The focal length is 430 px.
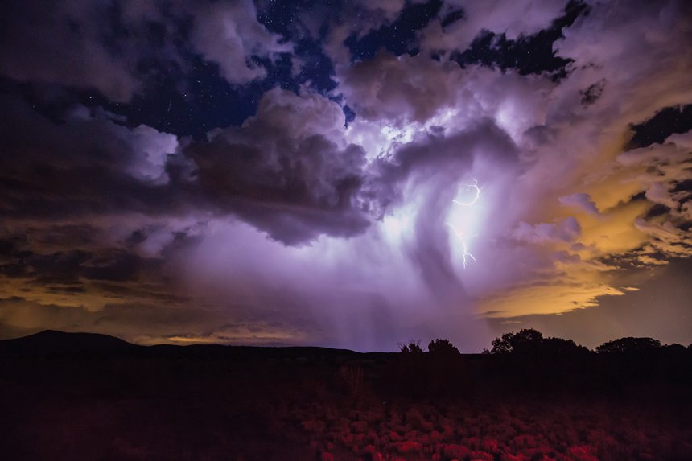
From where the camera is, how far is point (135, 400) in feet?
50.8

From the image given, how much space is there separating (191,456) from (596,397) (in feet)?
64.2

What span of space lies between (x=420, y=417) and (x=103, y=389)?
13046 millimetres

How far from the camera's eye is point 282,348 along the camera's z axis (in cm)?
7119

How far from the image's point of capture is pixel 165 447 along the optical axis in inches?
450

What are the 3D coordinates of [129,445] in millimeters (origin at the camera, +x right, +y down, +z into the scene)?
(-5524, 5493, 11070)

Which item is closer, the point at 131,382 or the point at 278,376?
the point at 131,382

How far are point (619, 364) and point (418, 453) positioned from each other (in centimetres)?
2146

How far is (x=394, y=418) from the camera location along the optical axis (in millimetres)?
15188

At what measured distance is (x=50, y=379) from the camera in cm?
1923

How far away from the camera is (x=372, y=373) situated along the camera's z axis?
30.4 meters

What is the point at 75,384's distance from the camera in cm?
1847

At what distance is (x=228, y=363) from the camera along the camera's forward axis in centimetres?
3538

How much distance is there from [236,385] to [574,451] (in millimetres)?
14959

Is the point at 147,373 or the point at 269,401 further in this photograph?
the point at 147,373

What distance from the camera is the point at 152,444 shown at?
11.5 metres

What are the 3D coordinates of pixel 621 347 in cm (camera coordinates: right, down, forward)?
(1885, 798, 2961)

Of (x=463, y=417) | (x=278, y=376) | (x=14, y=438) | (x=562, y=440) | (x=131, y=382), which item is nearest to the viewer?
(x=14, y=438)

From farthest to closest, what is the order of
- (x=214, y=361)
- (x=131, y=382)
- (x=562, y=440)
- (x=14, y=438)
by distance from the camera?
(x=214, y=361), (x=131, y=382), (x=562, y=440), (x=14, y=438)

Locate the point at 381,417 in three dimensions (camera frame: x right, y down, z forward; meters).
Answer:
(1.28, 6.69, 15.46)

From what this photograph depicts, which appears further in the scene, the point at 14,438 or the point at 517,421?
the point at 517,421

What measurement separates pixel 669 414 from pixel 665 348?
514 inches

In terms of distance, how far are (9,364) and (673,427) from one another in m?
30.9
